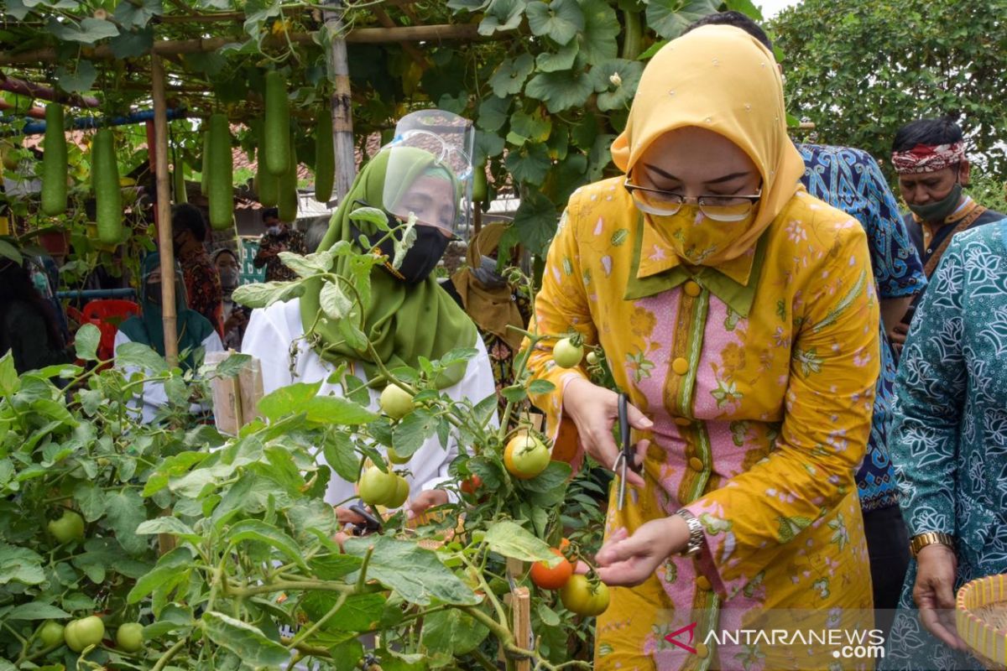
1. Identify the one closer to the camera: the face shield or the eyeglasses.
the eyeglasses
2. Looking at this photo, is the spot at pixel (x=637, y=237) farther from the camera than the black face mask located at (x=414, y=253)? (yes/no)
no
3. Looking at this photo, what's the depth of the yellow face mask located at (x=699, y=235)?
1.70m
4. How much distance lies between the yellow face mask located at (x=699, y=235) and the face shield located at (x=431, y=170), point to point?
0.57m
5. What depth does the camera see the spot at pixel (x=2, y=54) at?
3.23m
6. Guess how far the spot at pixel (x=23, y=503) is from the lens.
1.67m
